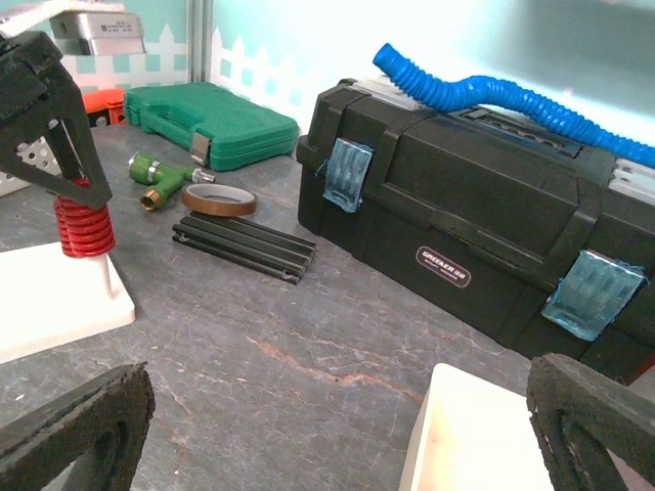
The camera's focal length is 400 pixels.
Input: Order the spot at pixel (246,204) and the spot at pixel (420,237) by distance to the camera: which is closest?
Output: the spot at pixel (420,237)
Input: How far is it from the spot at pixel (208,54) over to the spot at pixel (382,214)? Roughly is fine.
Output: 570 mm
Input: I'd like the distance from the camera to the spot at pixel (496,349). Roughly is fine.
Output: 402 mm
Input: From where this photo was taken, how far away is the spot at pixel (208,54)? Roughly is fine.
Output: 777 mm
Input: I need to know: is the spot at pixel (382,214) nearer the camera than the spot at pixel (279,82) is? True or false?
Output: true
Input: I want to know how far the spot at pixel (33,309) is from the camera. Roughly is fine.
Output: 316 mm
